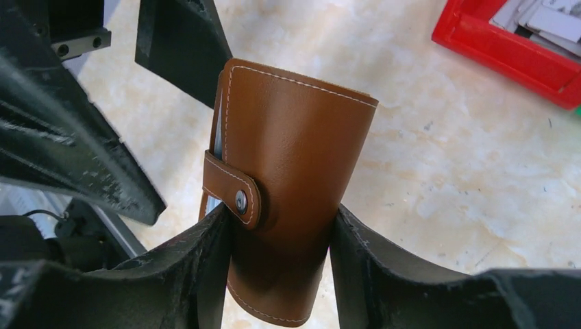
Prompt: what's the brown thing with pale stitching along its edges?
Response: It's a leather-look wallet or card holder with a snap strap.

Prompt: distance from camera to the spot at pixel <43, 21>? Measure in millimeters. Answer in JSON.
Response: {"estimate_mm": 117}

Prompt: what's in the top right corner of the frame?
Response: a red tray or bin

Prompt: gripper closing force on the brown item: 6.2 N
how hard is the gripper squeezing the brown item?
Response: The gripper is closing on it with 6.2 N.

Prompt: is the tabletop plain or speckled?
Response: speckled

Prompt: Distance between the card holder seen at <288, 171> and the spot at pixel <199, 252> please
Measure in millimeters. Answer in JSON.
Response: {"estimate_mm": 41}

